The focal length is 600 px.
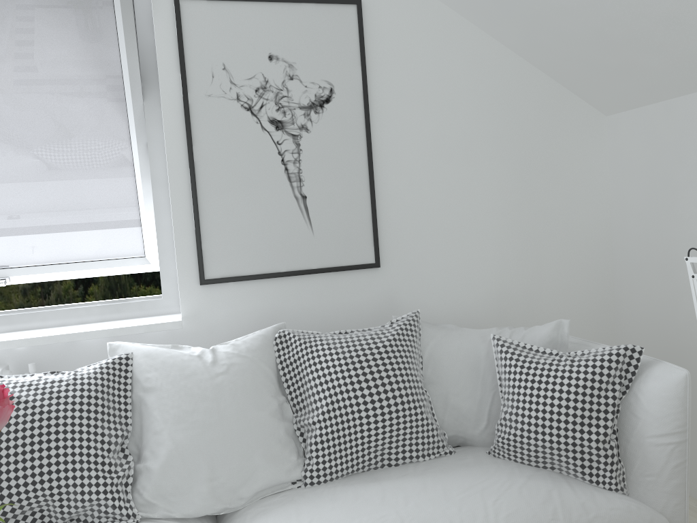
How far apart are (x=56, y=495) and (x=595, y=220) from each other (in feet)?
7.81

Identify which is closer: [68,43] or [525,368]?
[525,368]

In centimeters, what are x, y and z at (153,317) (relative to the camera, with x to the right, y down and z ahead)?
(-76, 22, 235)

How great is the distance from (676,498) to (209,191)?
1.80m

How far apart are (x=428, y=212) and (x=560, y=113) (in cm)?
78

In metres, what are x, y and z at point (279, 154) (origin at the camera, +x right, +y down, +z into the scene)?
(-0.27, -0.42, 2.34)

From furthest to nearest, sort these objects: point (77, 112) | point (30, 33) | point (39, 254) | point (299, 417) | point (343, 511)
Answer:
1. point (39, 254)
2. point (77, 112)
3. point (30, 33)
4. point (299, 417)
5. point (343, 511)

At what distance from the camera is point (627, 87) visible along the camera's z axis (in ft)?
8.10

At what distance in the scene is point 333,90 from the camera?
7.83 ft

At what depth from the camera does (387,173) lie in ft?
8.13

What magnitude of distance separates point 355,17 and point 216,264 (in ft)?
3.68

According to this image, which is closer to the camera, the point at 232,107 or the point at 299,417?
the point at 299,417

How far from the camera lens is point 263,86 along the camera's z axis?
2.31 metres

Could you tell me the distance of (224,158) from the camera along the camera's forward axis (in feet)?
7.48

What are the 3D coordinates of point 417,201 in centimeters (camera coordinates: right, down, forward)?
(29, -25, 252)

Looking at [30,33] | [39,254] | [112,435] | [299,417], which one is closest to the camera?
[112,435]

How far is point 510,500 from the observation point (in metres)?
1.64

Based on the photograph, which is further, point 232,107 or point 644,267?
point 644,267

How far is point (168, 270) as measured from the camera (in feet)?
7.82

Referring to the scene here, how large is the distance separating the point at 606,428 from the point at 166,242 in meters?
1.68

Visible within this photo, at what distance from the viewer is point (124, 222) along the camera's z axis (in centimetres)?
260

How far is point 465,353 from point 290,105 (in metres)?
1.15

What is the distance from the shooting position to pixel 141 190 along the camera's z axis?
2521 millimetres
